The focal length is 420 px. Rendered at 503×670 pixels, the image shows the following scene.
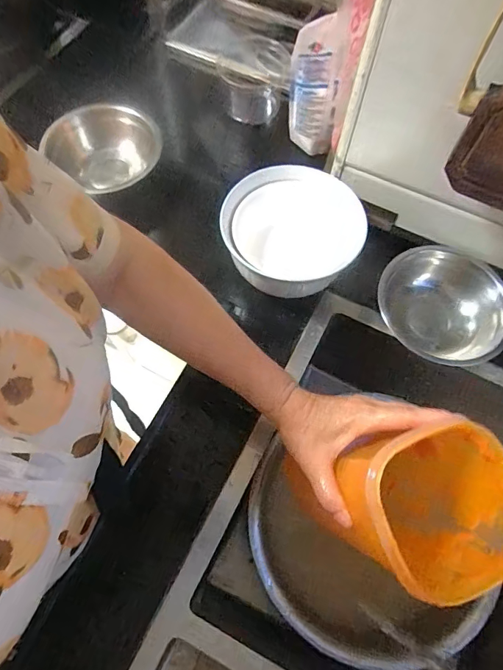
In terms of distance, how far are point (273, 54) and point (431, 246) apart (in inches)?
18.02

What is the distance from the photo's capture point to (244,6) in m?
0.769

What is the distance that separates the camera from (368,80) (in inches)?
18.82

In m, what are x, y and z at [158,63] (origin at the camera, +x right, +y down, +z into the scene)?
(-0.184, -0.535, 0.847)

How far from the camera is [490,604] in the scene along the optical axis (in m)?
0.528

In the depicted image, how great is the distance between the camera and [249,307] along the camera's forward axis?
56.6 cm

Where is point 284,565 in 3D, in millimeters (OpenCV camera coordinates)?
(51, 347, 609)

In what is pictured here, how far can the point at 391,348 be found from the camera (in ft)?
1.904

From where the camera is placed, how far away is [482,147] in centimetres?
40.2

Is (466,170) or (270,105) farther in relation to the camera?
(270,105)

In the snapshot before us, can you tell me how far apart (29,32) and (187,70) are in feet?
0.997

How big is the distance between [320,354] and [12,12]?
2.728 feet

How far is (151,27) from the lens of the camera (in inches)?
32.42

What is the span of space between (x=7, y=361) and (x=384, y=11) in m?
0.434

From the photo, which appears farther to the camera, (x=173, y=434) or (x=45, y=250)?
(x=173, y=434)

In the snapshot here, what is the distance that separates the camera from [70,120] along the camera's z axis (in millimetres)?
602

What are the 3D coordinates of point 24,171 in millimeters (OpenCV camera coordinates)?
(-141, -100, 262)

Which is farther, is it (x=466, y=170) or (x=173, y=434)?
(x=173, y=434)

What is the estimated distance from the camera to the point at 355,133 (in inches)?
21.25

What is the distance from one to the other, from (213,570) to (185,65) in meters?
0.890

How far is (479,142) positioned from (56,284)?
0.396m

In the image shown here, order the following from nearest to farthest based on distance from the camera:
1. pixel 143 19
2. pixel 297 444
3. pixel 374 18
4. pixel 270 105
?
1. pixel 297 444
2. pixel 374 18
3. pixel 270 105
4. pixel 143 19

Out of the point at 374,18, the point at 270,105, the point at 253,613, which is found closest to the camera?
the point at 374,18
